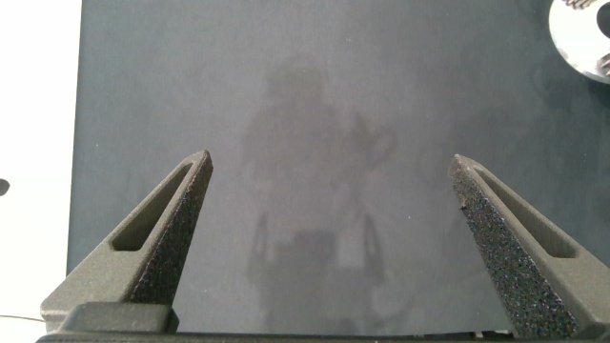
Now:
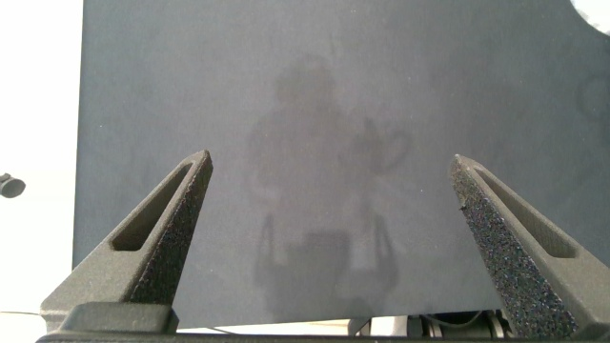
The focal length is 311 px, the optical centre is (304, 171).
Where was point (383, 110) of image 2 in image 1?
[372, 110]
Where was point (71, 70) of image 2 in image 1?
[65, 71]
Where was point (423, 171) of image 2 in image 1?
[411, 168]
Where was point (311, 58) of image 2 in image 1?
[301, 58]
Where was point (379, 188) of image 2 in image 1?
[368, 185]
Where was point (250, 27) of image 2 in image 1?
[241, 26]
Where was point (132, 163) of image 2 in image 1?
[130, 163]
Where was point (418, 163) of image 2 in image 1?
[406, 161]
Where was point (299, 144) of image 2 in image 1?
[291, 143]
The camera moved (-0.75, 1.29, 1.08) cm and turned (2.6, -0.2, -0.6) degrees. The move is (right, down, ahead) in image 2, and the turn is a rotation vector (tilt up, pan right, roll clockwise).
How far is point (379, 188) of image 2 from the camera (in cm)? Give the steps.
In image 1: (368, 185)
Lens distortion: small
With the camera's turn undone = (368, 185) rotated by (-2.6, 0.2, 0.6) degrees = (369, 200)
Disparity in y = 200 - 188 = 12 px
Pixels from centre = 200 - 171 = 29 px
Depth = (focal length * move down - pixels from centre * move ahead) / disparity = (311 * 1.29 - 29 * 1.08) / 12 = (401.19 - 31.32) / 12 = 369.87 / 12 = 30.8 cm
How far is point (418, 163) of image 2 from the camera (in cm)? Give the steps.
In image 1: (406, 161)
Lens distortion: small
With the camera's turn undone = (406, 161) rotated by (-2.6, 0.2, 0.6) degrees = (407, 176)
Disparity in y = 176 - 163 = 13 px
Pixels from centre = 176 - 171 = 5 px
Depth = (focal length * move down - pixels from centre * move ahead) / disparity = (311 * 1.29 - 5 * 1.08) / 13 = (401.19 - 5.4) / 13 = 395.79 / 13 = 30.4 cm
